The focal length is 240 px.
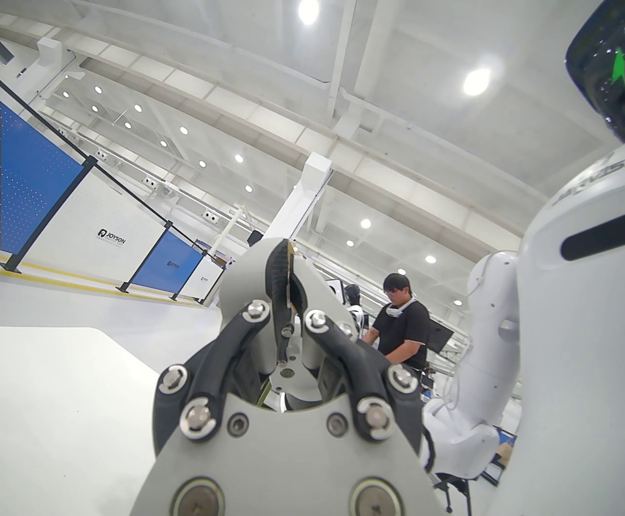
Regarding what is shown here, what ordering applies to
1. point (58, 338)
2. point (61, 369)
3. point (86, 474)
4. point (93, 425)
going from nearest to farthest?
point (86, 474), point (93, 425), point (61, 369), point (58, 338)

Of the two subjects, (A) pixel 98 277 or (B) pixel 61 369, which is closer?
(B) pixel 61 369

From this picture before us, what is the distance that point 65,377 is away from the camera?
379 mm

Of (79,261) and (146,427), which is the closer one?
(146,427)

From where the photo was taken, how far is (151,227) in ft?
9.891

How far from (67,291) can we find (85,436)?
2.487 m

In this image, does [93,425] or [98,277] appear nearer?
[93,425]

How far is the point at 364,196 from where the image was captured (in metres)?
4.523

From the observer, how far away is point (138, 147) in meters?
6.279

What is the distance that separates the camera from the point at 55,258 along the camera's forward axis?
81.99 inches

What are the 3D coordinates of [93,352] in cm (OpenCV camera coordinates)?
(-45.4, 20.6, 50.0)

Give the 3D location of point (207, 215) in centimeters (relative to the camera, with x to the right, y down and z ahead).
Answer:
(-240.1, -122.1, 632.3)

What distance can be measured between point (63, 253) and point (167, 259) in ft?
4.977

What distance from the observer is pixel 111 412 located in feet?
1.240

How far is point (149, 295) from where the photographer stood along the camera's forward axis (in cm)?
356.1

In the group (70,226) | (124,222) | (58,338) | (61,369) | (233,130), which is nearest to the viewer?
(61,369)

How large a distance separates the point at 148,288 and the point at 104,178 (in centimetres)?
216.0

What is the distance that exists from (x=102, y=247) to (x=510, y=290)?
3.302 meters

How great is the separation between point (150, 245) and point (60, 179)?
1.461m

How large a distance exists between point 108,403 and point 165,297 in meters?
4.182

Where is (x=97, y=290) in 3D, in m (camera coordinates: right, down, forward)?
(-2.190, 0.330, 2.493)

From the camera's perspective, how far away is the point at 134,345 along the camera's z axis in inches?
77.21

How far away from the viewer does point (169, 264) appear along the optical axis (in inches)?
147.98
